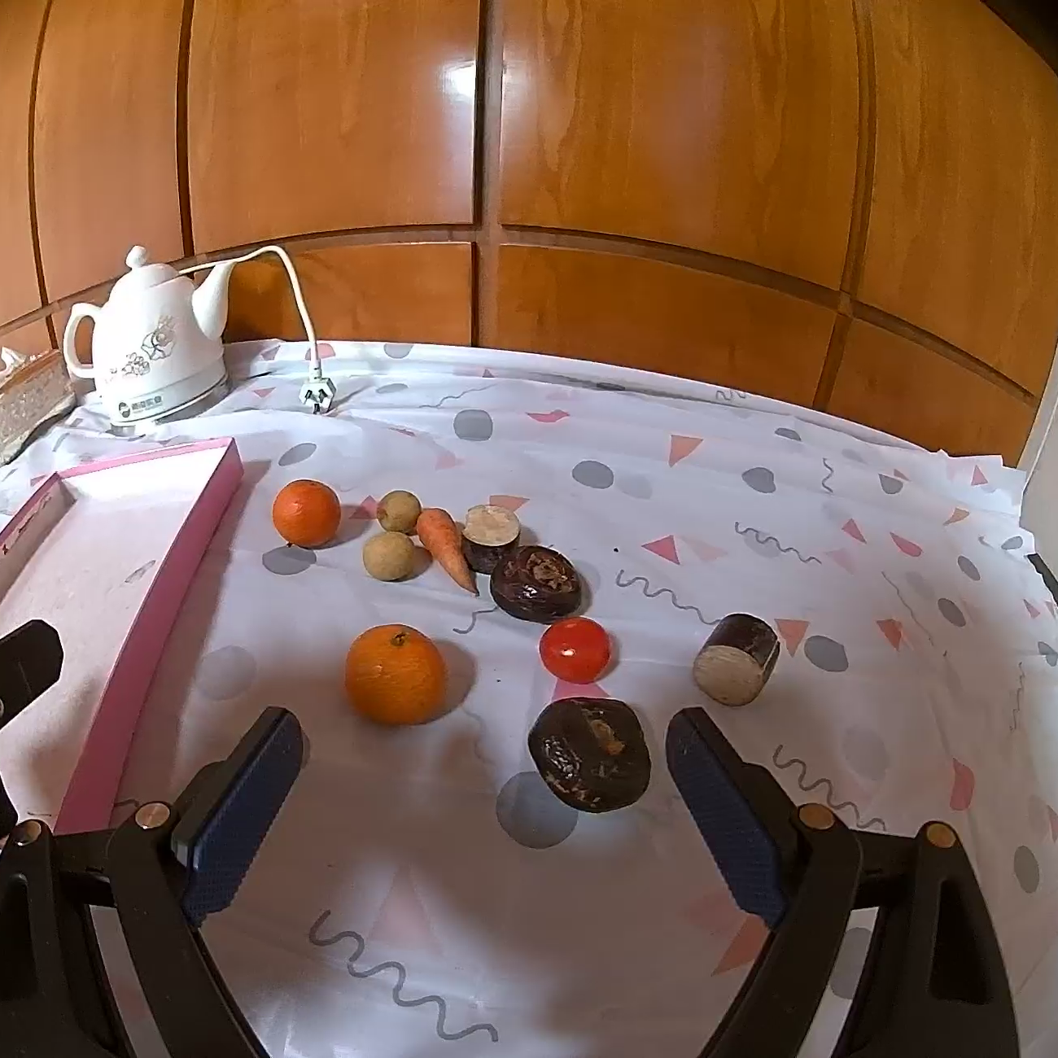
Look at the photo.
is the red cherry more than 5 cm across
No.
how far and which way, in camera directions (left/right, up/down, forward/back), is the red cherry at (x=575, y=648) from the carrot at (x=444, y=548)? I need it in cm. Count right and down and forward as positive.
5.9, 4.4, -5.8
